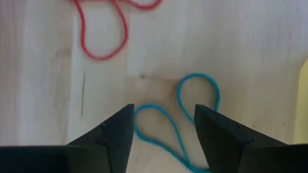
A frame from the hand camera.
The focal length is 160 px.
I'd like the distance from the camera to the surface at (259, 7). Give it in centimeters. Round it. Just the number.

12

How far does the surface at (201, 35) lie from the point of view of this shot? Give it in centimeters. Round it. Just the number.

12

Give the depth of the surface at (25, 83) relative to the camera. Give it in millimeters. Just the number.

134

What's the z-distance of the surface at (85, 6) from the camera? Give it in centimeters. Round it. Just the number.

13

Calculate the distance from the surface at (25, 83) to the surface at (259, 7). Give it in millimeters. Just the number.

191

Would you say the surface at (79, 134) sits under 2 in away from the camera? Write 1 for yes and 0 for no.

0

